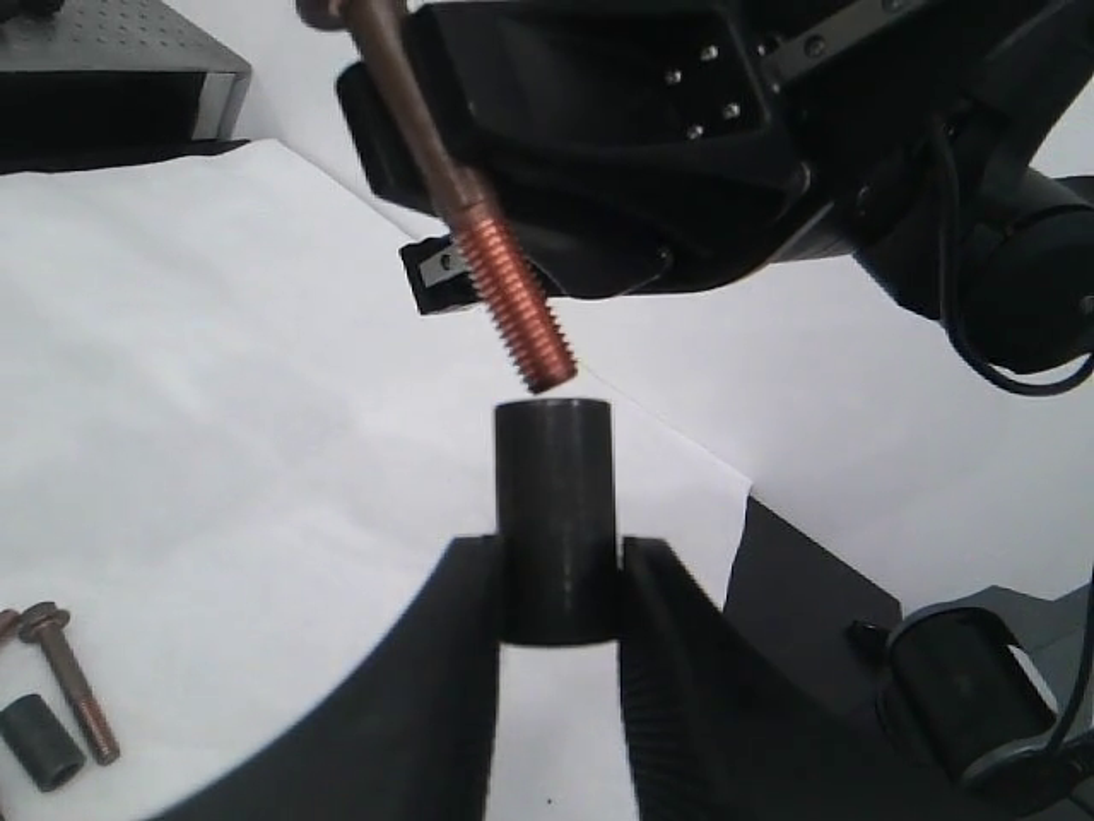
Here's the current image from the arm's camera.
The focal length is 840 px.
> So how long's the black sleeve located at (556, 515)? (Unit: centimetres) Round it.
About 3 centimetres.
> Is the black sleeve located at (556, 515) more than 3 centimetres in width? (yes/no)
No.
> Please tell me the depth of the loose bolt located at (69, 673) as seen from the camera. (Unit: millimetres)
About 352 millimetres.
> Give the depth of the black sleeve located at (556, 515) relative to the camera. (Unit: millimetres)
About 118 millimetres.
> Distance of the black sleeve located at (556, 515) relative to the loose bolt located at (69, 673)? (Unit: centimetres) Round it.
About 32 centimetres.
